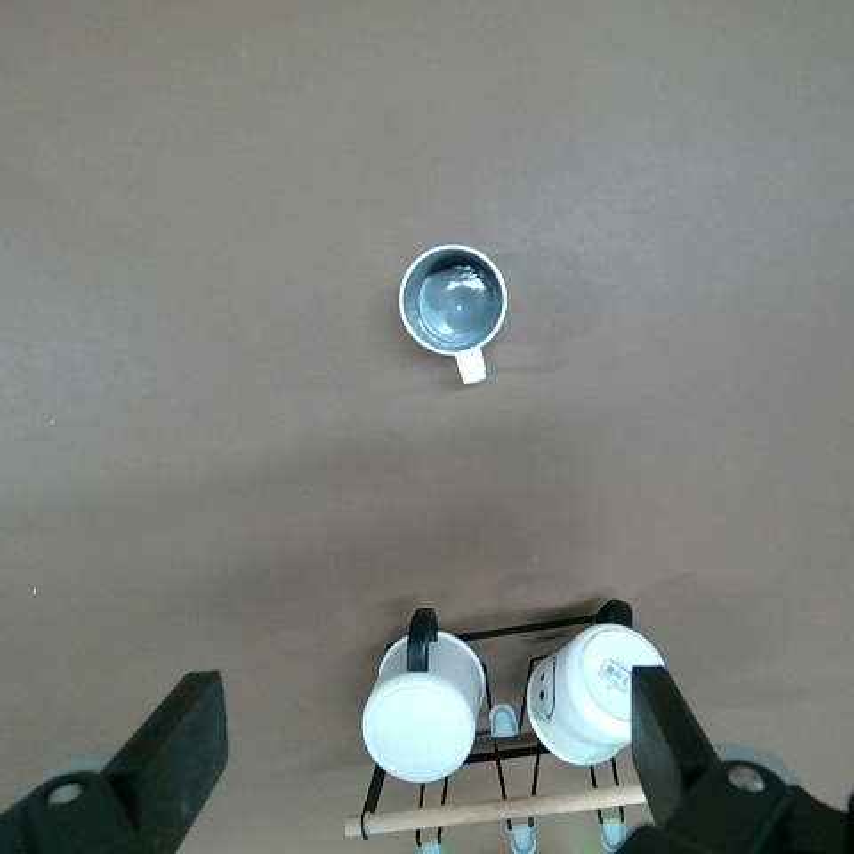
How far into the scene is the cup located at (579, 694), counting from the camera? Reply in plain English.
It's about 512 millimeters away.
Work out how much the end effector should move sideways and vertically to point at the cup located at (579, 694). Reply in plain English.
I'd say 92 millimeters right and 177 millimeters down.
